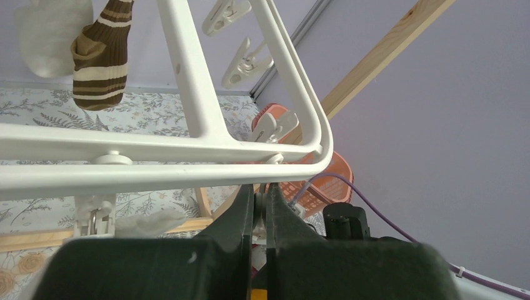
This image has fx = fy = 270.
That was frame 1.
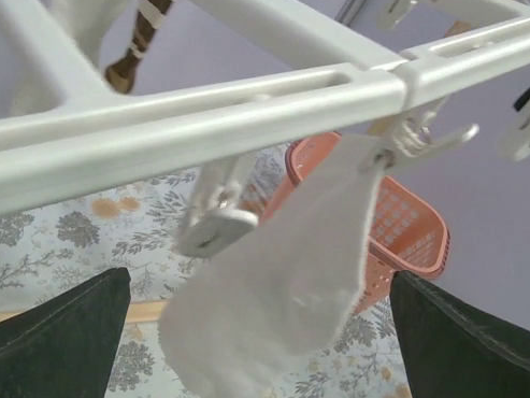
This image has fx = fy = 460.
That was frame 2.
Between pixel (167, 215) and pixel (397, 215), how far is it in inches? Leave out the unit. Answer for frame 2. 16.0
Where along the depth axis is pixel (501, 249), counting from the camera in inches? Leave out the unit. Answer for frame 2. 33.0
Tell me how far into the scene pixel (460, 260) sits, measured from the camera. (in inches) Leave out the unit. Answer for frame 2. 35.3
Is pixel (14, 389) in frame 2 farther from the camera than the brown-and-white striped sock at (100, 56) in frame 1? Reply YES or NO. NO
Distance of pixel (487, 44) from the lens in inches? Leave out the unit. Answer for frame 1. 23.1
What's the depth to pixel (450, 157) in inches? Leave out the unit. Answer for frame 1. 26.2
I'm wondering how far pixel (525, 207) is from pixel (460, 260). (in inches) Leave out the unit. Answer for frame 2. 6.3
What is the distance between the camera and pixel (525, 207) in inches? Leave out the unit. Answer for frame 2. 31.5
